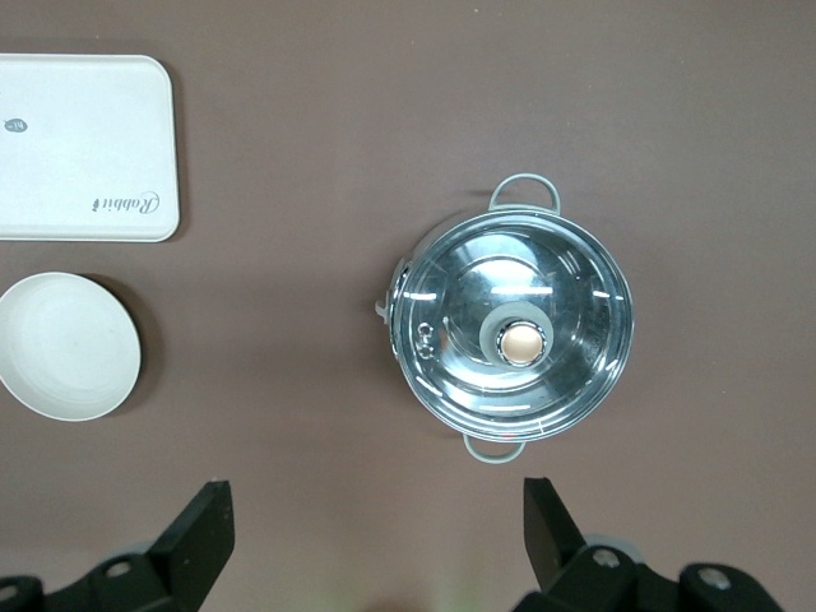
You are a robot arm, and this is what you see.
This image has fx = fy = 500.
How much should the hand move in the plane normal to the approach direction to point right at the pot at (505, 311)? No need to be exact. Tell me briefly.

Translate 0.10 m to the right and 0.02 m up.

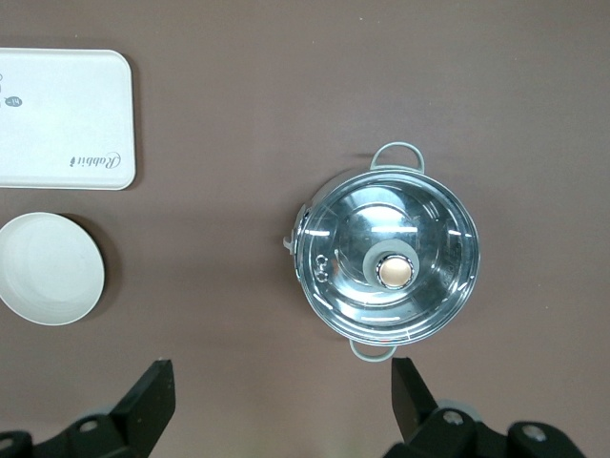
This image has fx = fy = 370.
How much should the hand move in the plane normal to the approach direction to point right at the steel pot at (382, 243)? No need to be exact. Tell me briefly.

Translate 0.11 m to the right and 0.01 m up.

